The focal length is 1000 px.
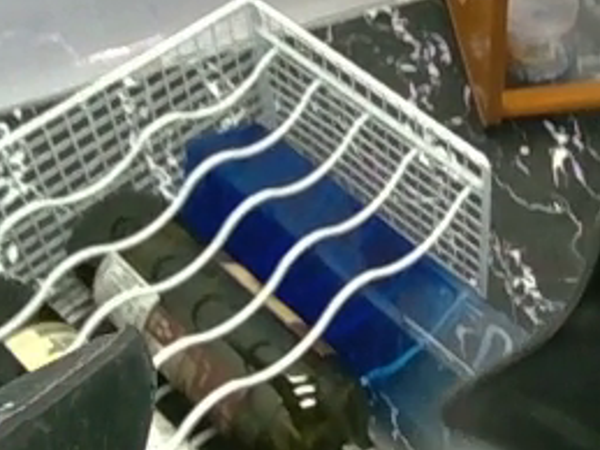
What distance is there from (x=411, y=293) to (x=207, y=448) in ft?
0.492

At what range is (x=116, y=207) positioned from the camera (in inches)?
24.40

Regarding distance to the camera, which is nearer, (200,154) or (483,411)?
(483,411)

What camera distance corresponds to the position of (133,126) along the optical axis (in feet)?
2.554

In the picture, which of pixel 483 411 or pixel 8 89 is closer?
pixel 483 411

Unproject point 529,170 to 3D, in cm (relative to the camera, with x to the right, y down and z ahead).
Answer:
(16.7, -3.9, 71.1)

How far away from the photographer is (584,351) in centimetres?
29.6

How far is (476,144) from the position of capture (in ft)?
2.400

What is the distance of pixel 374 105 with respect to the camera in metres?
0.576

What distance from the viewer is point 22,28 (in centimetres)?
79.2

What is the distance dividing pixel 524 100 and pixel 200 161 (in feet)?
0.797

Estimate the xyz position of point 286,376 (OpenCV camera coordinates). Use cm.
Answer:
(-0.5, 8.1, 54.0)

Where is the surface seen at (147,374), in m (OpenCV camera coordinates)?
(-0.022, 0.023, 0.157)

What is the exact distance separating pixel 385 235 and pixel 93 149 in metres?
0.273

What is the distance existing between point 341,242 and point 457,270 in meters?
0.077

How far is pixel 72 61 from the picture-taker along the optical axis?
0.824 metres

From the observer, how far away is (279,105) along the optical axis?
0.680 m

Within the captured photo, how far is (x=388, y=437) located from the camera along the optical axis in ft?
1.932

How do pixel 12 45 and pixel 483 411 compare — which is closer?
pixel 483 411

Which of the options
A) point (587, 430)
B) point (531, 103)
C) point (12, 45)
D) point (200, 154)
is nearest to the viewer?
point (587, 430)

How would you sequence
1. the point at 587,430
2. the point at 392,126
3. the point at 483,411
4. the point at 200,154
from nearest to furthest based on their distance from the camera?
the point at 587,430 < the point at 483,411 < the point at 392,126 < the point at 200,154

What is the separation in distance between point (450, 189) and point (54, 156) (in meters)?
0.335

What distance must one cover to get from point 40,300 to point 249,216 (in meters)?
0.128
